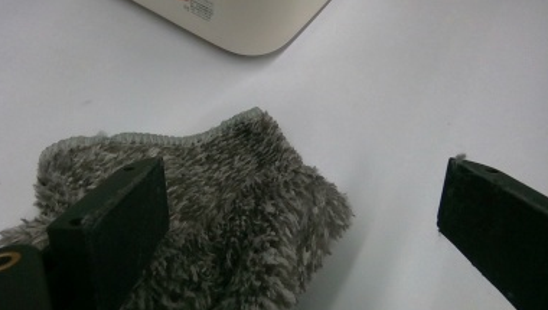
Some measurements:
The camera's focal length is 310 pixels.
<question>Straight-line distance, the point at 322,248 to the point at 46,32 in m?</question>
<answer>0.215</answer>
<question>Straight-line distance, the point at 155,111 to the cloth at pixel 208,215 in m?</question>
<answer>0.087</answer>
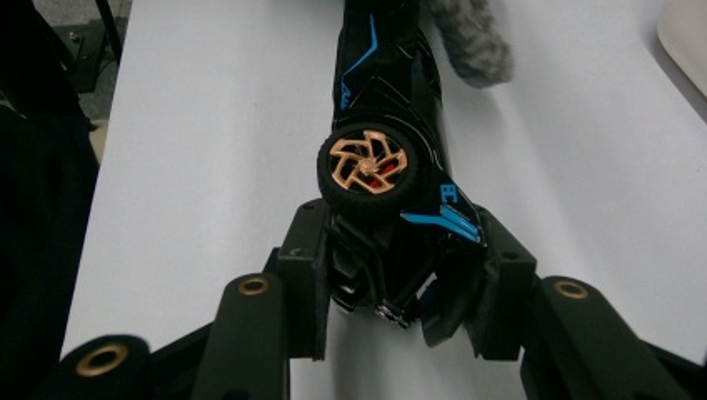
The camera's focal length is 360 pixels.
<question>Straight-line distance, the point at 499,350 to the black toy car at pixel 387,100 in m?</question>
<answer>0.058</answer>
<question>Straight-line distance, the point at 646,304 to the point at 60,342 in m?</question>
<answer>0.258</answer>
